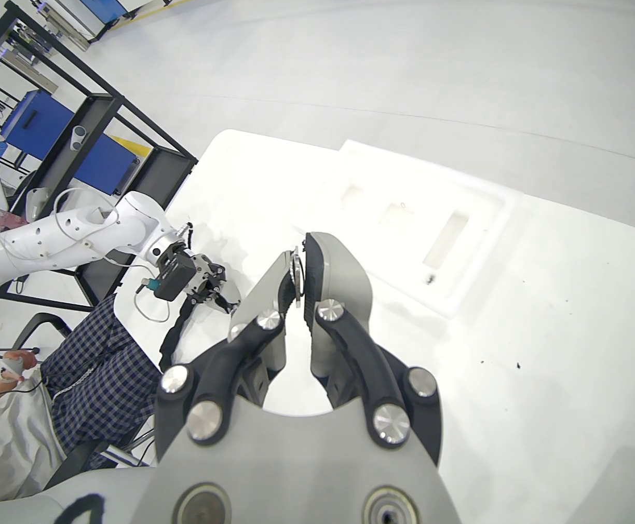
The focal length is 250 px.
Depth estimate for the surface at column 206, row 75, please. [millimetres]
1990 millimetres.

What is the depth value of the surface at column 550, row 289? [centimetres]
33.0 centimetres.

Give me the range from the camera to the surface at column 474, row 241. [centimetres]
34.9 centimetres.

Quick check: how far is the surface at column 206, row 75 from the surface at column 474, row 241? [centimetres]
258.7 centimetres.

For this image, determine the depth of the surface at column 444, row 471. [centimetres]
31.5 centimetres.

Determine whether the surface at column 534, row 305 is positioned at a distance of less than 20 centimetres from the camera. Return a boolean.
False

